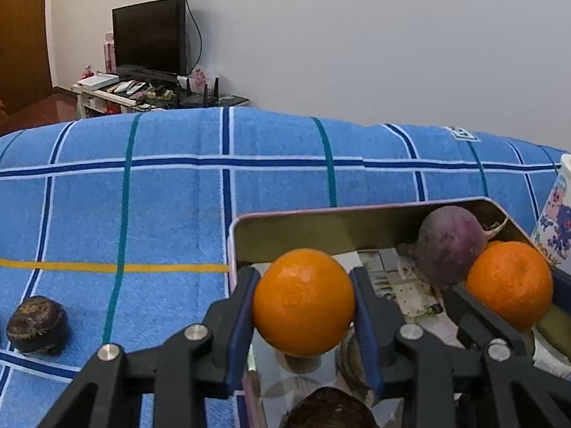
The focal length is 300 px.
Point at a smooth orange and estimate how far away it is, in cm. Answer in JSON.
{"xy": [305, 295], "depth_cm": 9.2}
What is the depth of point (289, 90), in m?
1.287
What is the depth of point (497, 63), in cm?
80.5
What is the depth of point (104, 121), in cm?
21.0
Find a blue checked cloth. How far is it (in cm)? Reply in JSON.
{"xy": [104, 198], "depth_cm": 18.6}
